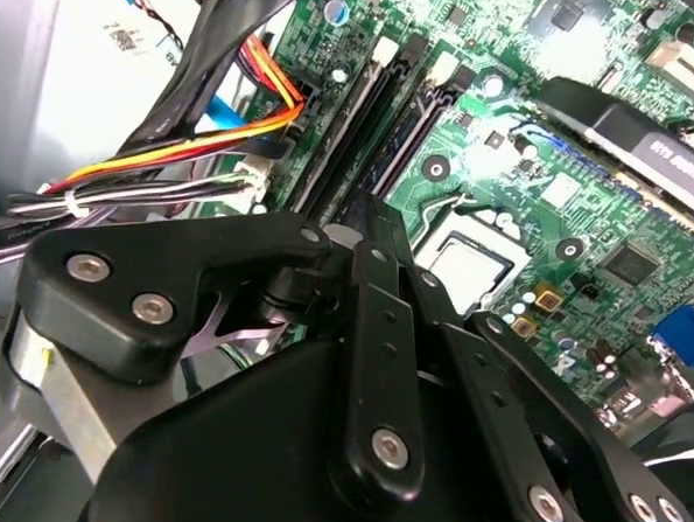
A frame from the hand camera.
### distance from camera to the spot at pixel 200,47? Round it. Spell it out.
twelve centimetres

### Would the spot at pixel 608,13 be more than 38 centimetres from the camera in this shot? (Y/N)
N

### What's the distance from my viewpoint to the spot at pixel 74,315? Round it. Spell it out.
seven centimetres

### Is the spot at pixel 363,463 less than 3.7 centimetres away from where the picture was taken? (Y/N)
N

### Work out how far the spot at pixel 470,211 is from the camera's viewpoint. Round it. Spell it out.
twenty centimetres

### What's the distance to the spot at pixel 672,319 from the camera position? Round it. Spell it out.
twenty-three centimetres

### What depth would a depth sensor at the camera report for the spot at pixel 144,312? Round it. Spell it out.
seven centimetres

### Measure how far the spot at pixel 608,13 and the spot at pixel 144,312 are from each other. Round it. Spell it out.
eighteen centimetres

